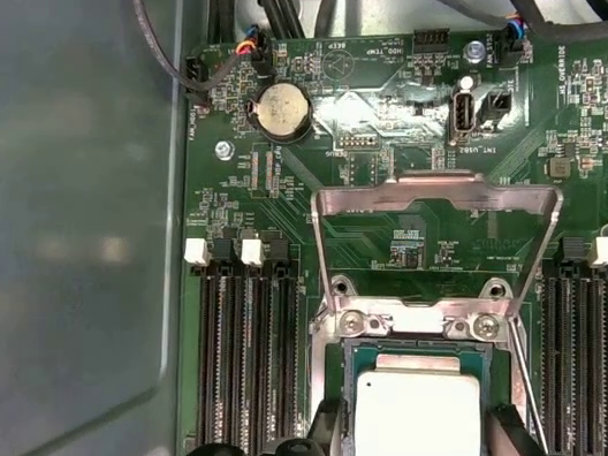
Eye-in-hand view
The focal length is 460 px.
Prompt: Tell me the distance from the viewpoint to the cpu cover near 518,197.
[a] 4 in
[b] 2 in
Response: [a]

Prompt: What's the z-distance of the coin battery near 280,109 from the camera?
[a] 12 in
[b] 4 in
[c] 21 in
[d] 7 in
Response: [d]

Prompt: How far is the cpu cover near 518,197 to the coin battery near 280,109?
[a] 7 in
[b] 4 in
Response: [b]

Prompt: The spot at 320,358 is how far from the camera?
[a] 3 in
[b] 2 in
[c] 13 in
[d] 6 in
Response: [d]

Prompt: I want the depth gap: how far behind the spot at 86,275 is the spot at 136,111?
Response: 1 in

Prompt: Range to the spot at 409,159?
[a] 7 in
[b] 10 in
Response: [a]

Prompt: For this image, determine the depth of the spot at 499,313.
[a] 3 in
[b] 6 in
Response: [b]

